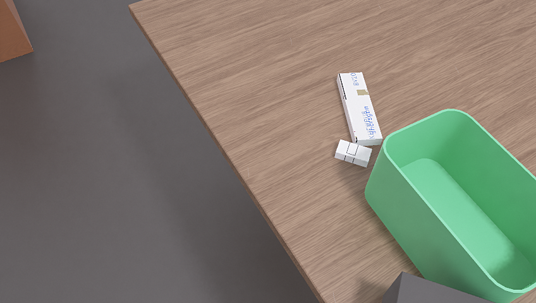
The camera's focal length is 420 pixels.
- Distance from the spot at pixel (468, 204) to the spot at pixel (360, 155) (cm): 19.1
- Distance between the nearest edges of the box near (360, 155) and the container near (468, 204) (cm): 2.6
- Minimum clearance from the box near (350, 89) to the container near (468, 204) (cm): 5.5
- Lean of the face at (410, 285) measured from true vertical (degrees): 90
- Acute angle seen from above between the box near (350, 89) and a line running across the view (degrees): 85
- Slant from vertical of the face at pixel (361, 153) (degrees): 90
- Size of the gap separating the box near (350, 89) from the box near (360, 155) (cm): 0.6
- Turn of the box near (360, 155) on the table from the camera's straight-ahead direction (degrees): 70
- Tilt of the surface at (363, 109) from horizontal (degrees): 0
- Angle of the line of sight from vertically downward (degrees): 35
